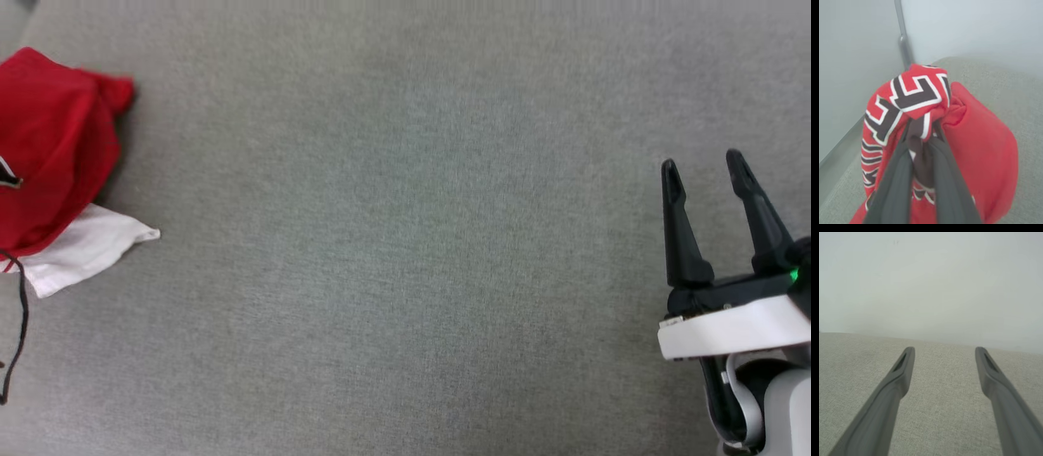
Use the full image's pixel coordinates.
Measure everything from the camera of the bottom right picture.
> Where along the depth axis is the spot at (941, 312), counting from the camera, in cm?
54.6 centimetres
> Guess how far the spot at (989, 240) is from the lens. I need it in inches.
15.1 inches
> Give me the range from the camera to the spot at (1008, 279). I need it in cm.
41.1 centimetres
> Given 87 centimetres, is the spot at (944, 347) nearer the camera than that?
yep
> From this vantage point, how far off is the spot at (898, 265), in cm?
51.8 centimetres
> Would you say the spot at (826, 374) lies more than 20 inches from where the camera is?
nope
